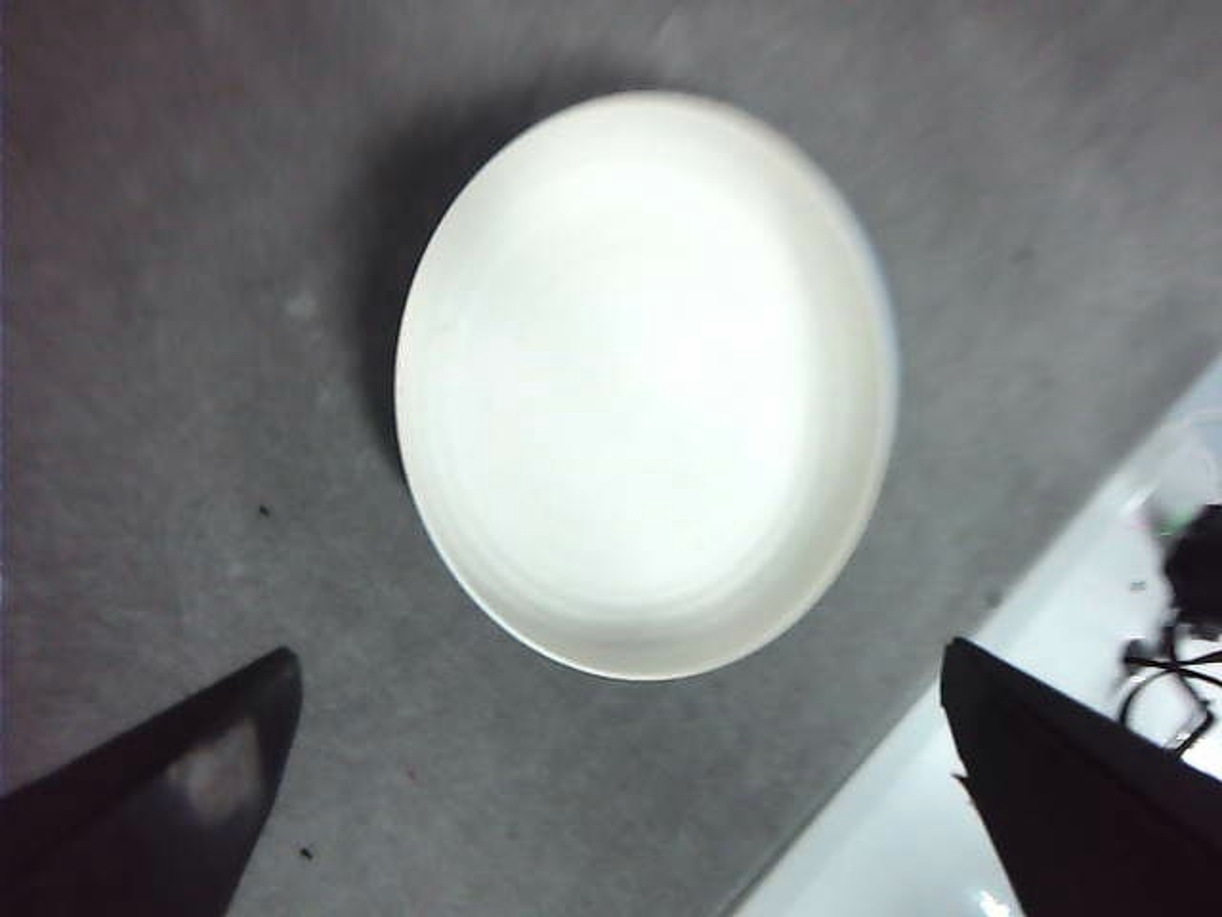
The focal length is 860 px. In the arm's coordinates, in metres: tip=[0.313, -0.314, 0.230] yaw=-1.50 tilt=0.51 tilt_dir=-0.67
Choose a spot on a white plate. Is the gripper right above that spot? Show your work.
White plate: pixel (646, 367)
Spot straight below the gripper: (439, 552)
Error right in the image ≈ 0.081 m
Error up in the image ≈ 0.067 m
Image right, in the arm's axes = (cos(yaw), sin(yaw)) = (cos(-1.50), sin(-1.50)) = (0.071, -0.997)
Image up, in the arm's axes = (-sin(yaw), cos(yaw)) = (0.997, 0.071)
Move = error right × image right + error up × image up = 0.081 × (0.071, -0.997) + 0.067 × (0.997, 0.071) = (0.073, -0.076) m
New position = tip + move = (0.313, -0.314) + (0.073, -0.076) = (0.386, -0.390) m
Length of the move = √(0.073² + (-0.076)²) = 0.105 m
Lined up (within 0.02 m)? 0.105 ≥ 0.02, so no
